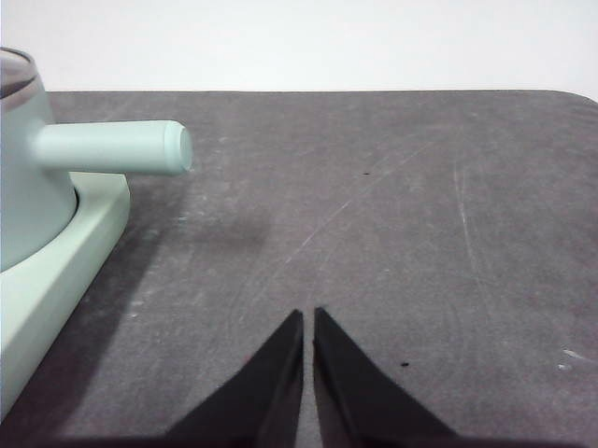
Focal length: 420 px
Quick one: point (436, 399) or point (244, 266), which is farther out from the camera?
Point (244, 266).
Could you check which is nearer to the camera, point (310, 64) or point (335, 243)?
Point (335, 243).
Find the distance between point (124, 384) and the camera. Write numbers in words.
Twenty-four centimetres.
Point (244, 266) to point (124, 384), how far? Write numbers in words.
Twelve centimetres.
